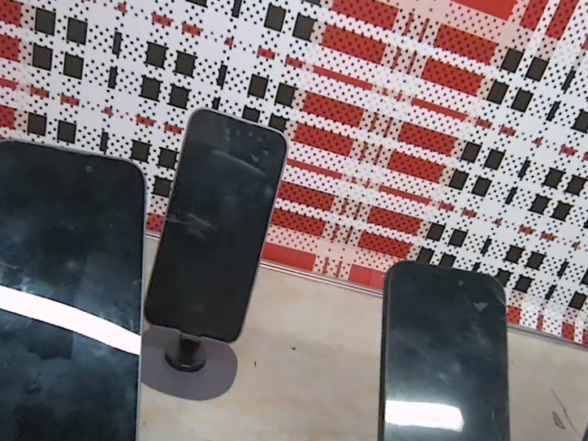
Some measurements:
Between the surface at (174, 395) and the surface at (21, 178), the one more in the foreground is the surface at (21, 178).
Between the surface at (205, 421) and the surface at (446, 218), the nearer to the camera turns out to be the surface at (205, 421).
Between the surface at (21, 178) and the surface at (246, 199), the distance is 16.3 cm.
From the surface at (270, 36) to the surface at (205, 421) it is 37.2 cm.
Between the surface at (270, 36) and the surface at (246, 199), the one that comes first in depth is the surface at (246, 199).
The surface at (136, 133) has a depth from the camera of 61.7 cm.
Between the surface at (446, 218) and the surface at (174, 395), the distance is 41.5 cm.
